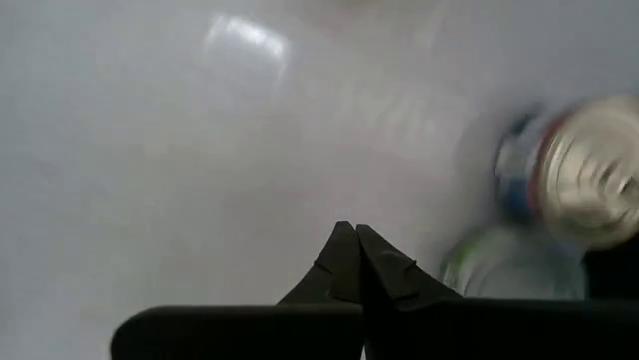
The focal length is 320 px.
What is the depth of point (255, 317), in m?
0.034
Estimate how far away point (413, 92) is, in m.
0.206
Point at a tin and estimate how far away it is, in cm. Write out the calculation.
Position in the image: (566, 168)
Endpoints: (567, 111), (567, 237)
Apparent size = 237 - 111 = 126 px
True size ≈ 7.7 cm
Distance from the camera = focal length · true size / apparent size = 320 · 7.7 / 126 = 19.6 cm
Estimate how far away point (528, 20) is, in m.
0.211
